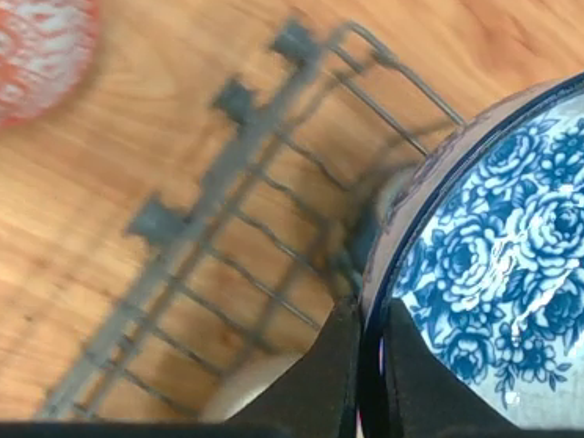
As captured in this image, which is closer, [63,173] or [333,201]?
[63,173]

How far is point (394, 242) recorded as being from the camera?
0.405 feet

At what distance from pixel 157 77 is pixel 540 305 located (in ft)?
1.010

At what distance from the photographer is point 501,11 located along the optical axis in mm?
520

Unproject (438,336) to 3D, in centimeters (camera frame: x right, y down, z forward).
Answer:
(3.6, 2.9, 16.2)

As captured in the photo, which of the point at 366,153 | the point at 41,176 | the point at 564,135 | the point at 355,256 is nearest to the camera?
the point at 564,135

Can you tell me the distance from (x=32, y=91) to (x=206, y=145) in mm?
106

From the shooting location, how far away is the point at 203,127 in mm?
429

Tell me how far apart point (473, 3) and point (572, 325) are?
0.395m

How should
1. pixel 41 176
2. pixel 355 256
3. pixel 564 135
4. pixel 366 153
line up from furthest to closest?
pixel 366 153 > pixel 355 256 > pixel 41 176 > pixel 564 135

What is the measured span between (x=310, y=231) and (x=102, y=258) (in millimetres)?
129

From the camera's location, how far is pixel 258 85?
1.457 feet

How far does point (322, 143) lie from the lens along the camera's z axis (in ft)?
1.499

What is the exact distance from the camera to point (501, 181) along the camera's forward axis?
0.518 feet

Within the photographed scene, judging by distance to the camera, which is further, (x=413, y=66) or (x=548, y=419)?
(x=413, y=66)

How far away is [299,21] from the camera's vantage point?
17.97 inches

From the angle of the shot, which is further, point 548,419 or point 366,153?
point 366,153

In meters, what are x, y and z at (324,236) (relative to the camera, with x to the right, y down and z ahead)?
(0.023, 0.011, 0.454)

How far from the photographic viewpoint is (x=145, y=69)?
1.373ft

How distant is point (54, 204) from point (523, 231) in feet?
0.980

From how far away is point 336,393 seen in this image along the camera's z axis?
89 mm

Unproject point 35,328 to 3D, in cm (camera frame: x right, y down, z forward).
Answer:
(-13.9, 6.0, 38.9)
